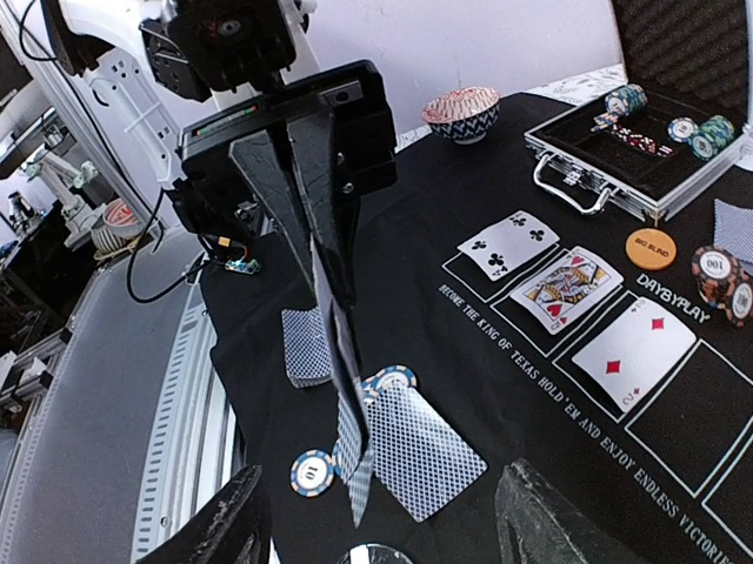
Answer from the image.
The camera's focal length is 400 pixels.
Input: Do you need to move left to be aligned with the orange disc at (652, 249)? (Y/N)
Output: N
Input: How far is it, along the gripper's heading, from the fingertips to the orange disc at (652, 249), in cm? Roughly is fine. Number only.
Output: 22
